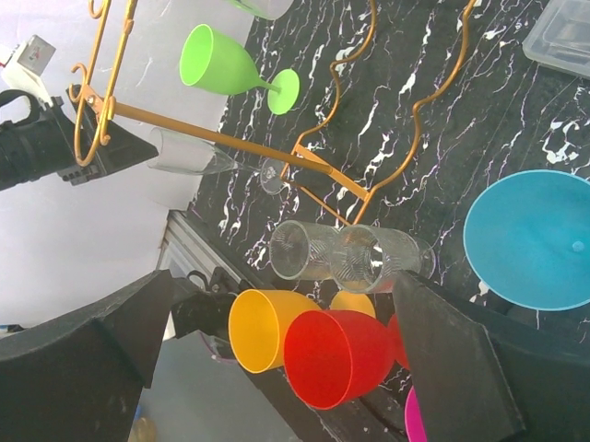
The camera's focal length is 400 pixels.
<question>What's the distance to the surface at 335,398 from the camera position in cm? Use a full sentence.</question>
<answer>The distance between the camera and the surface at 335,398 comes out to 34.1 cm.</answer>
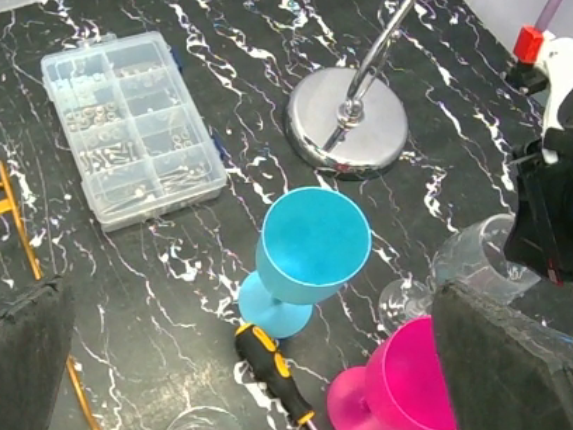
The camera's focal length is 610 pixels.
<question>What's the distance to the surface at 524,326 from the camera position in cm? Use a full sentence.</question>
<answer>The distance between the camera and the surface at 524,326 comes out to 10.9 cm.</answer>
